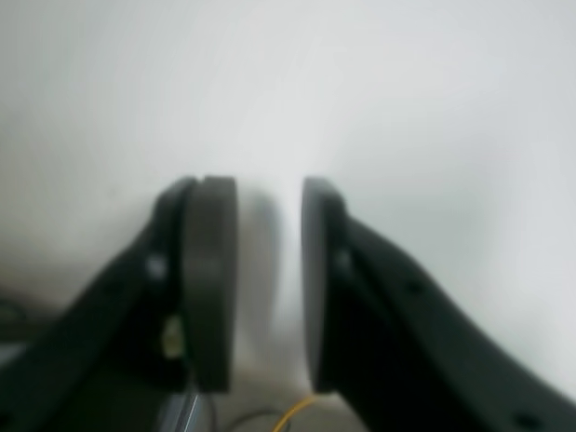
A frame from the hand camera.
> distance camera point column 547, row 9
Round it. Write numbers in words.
six inches
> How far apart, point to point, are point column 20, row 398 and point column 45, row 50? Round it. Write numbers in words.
five inches
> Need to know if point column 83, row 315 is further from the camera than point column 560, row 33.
no
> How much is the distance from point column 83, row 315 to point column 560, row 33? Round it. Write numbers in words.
six inches
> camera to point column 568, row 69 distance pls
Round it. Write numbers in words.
six inches
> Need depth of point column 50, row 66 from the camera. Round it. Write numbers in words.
six inches
